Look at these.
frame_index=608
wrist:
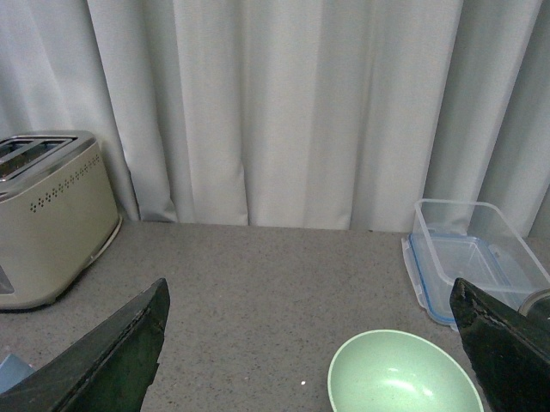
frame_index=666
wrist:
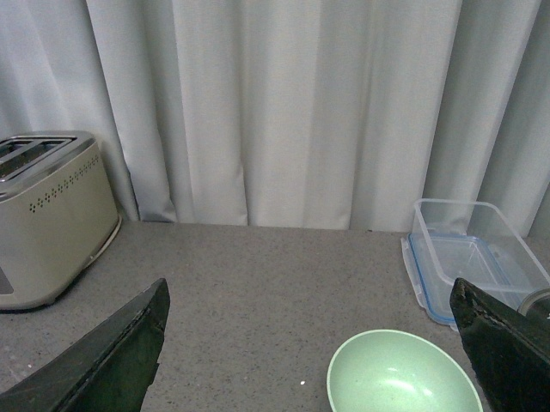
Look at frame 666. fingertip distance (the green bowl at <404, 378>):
0.333 meters
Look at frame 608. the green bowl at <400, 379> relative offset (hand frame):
0.126 meters right, 0.271 meters down, 0.151 meters forward
